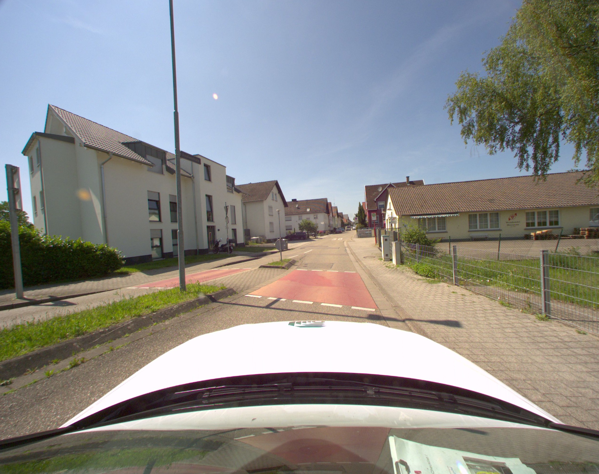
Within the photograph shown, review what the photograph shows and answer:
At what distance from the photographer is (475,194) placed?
23890 millimetres

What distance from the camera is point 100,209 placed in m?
13.2

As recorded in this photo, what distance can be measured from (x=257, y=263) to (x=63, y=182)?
14.2 meters

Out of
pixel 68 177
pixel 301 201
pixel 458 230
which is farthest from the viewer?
pixel 301 201

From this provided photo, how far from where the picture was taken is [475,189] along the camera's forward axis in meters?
24.7

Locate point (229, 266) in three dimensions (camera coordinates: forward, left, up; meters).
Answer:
(12.97, 4.28, -1.79)

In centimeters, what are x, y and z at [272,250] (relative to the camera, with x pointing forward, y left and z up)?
(2422, 339, -154)

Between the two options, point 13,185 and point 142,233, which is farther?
point 142,233

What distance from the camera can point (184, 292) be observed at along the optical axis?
5579 mm

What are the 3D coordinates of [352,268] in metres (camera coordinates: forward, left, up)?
(10.20, -2.23, -1.49)

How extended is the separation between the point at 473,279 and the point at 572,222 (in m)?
23.6

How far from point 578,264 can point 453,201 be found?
16.5 metres

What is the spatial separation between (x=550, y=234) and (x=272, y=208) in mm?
33966

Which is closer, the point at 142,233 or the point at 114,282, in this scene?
the point at 114,282

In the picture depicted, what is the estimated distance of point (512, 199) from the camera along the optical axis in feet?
71.8

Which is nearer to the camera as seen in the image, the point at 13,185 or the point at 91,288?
the point at 13,185

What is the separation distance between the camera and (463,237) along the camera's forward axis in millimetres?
22293

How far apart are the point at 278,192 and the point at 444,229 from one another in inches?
1133

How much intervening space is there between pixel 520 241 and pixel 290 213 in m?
55.9

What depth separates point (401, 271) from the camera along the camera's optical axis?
8.87 metres

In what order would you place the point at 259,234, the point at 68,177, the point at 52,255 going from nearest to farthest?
the point at 52,255 → the point at 68,177 → the point at 259,234

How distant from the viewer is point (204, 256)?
60.5ft

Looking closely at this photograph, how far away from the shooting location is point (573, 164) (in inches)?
322
